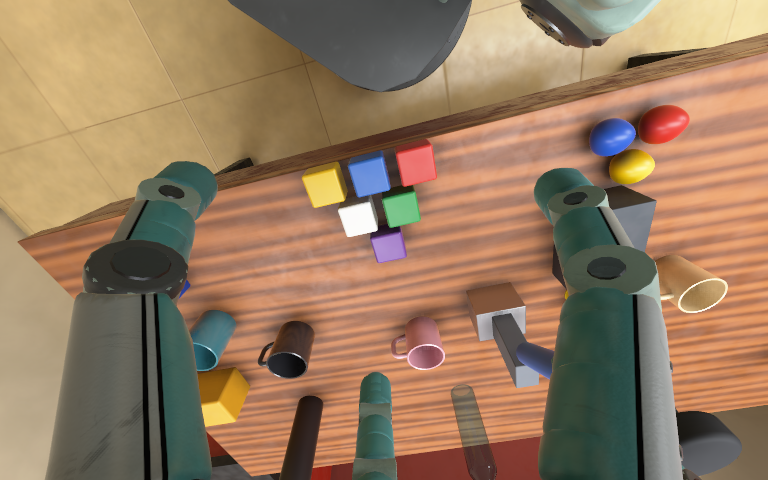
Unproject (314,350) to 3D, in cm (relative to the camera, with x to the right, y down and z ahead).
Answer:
(-18.0, 28.7, 74.7)

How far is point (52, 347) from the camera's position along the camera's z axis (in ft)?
4.992

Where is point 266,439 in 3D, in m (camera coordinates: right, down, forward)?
(-0.389, 0.660, 0.952)

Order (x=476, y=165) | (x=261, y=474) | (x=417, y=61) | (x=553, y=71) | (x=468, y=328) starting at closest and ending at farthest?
(x=417, y=61) < (x=476, y=165) < (x=468, y=328) < (x=261, y=474) < (x=553, y=71)

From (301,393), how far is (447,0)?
933 millimetres

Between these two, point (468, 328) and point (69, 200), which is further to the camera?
point (69, 200)

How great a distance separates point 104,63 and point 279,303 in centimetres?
131.4

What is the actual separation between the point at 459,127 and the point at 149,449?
1.774ft

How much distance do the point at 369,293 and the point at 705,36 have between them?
166.8 centimetres

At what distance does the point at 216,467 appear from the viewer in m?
1.138

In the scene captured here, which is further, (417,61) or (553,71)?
(553,71)

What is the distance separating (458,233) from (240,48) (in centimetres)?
116.7

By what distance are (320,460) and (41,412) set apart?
5.018 ft

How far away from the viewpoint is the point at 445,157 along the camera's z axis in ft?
1.674

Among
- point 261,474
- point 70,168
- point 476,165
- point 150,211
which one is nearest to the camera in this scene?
point 150,211

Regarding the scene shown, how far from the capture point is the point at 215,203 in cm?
54.6

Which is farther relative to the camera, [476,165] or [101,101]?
[101,101]

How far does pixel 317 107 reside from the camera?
1.240 m

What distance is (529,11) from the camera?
0.824ft

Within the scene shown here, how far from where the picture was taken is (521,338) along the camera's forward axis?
0.528 metres

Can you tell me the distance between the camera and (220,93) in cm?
120.9

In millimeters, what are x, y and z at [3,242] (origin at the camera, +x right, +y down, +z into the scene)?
(-1885, 12, 1425)

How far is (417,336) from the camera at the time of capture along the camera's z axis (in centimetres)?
64.0
